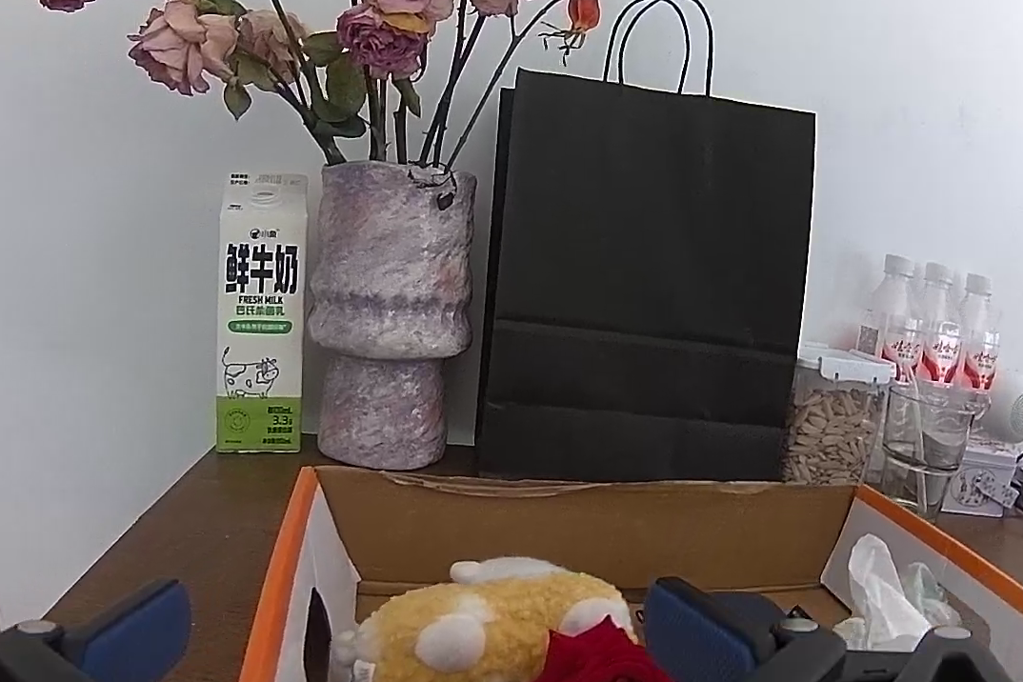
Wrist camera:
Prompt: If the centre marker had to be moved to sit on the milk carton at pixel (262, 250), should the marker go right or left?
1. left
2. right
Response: 1.

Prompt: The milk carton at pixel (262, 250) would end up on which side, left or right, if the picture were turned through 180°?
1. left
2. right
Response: 2.

